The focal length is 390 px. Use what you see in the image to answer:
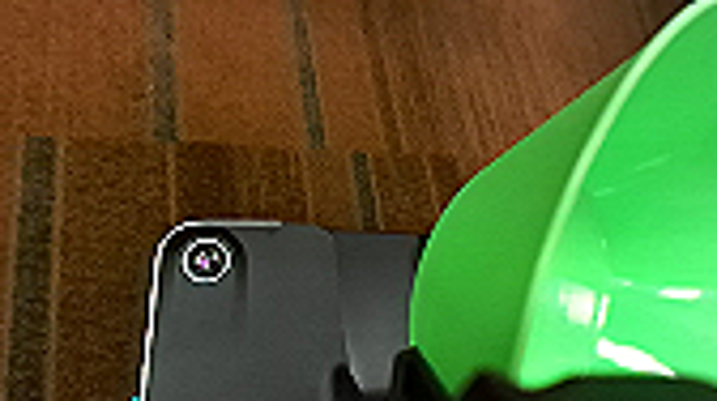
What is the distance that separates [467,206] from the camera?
0.478ft

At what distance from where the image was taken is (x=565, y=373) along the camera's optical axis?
17.0 cm

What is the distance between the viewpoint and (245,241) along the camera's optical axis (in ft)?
1.62

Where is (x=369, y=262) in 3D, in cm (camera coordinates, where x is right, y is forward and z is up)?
(1.7, 59.5, -9.5)

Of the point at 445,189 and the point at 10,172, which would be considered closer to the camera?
the point at 10,172

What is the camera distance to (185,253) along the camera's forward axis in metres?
0.46

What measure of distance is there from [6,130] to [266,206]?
0.45 m

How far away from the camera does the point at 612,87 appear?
109 mm

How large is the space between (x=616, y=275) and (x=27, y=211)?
802 millimetres

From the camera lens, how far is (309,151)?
0.90 m

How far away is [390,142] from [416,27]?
436mm

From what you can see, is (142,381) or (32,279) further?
(32,279)

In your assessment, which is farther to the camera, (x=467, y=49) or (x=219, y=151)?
(x=467, y=49)

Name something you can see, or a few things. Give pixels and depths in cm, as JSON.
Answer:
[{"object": "wide green bowl", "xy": [599, 236], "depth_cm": 17.9}]

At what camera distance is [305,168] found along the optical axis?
87.9 centimetres

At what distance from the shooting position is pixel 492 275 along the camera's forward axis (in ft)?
0.38

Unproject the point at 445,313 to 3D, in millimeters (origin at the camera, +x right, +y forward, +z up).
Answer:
(30, 133, -39)

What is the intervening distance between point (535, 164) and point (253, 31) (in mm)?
955
